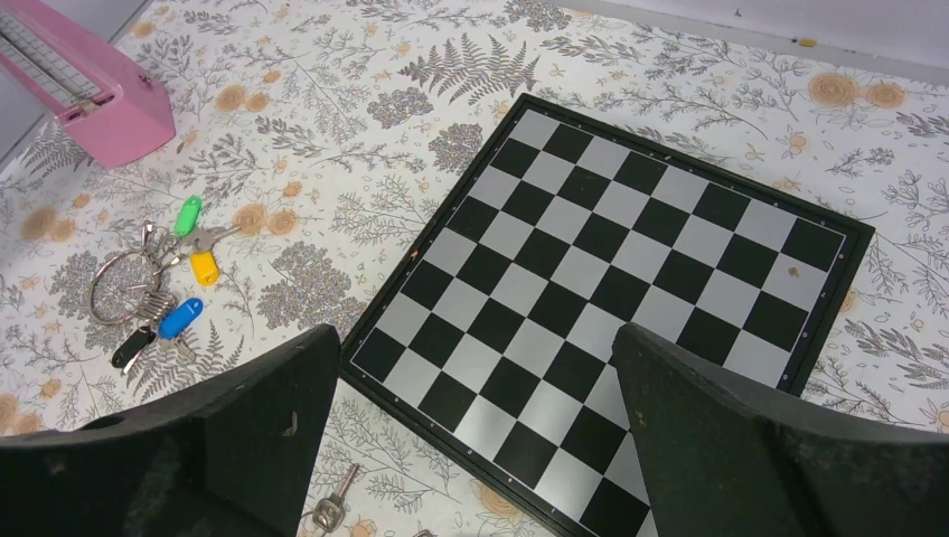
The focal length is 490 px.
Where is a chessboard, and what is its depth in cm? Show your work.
Location: (594, 234)
Endpoints: (489, 483), (713, 167)
Apparent size = √((713 − 489)² + (483 − 167)²) = 387 px
Actual size ≈ 31.3 cm
Distance from the camera = focal length × actual size / apparent size = 490 × 31.3 / 387 = 39.6 cm
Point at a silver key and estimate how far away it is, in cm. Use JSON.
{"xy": [330, 509], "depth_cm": 38.1}
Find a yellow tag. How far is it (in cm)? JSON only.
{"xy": [203, 260], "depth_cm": 49.3}
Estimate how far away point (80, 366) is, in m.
0.475
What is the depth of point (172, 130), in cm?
57.1
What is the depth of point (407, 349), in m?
0.398
